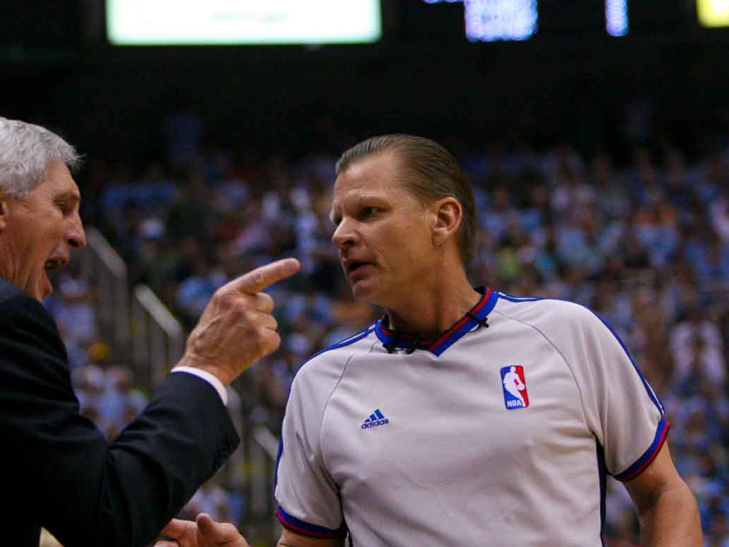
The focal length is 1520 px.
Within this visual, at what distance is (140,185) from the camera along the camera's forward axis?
21709mm

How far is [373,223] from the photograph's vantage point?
341 centimetres

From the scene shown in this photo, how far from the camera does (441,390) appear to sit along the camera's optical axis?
3.31m

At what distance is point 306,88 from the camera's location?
2487 cm

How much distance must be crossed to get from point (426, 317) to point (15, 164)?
99 centimetres

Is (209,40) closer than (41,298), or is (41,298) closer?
(41,298)

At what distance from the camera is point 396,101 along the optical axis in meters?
25.1

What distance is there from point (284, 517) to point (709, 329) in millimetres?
14001

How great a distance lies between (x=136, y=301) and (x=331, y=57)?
864 centimetres

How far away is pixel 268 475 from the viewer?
542 inches

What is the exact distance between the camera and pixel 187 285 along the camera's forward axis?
57.8 ft

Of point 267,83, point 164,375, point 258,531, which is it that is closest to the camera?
point 258,531

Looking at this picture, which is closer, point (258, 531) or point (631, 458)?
point (631, 458)

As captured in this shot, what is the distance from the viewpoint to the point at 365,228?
3.41 m

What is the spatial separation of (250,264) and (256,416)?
4180 mm

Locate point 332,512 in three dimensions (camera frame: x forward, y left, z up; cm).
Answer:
(345, 7, -54)

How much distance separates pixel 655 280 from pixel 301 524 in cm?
1532

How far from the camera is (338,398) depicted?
340 centimetres

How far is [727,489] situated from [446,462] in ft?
38.7

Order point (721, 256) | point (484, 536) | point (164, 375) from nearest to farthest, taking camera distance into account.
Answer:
point (484, 536) → point (164, 375) → point (721, 256)

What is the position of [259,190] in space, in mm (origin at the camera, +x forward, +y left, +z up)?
(21510, 1480, 1167)

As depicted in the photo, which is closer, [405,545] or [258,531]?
[405,545]

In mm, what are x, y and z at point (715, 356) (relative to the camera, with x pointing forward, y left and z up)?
(16398, -3827, -907)
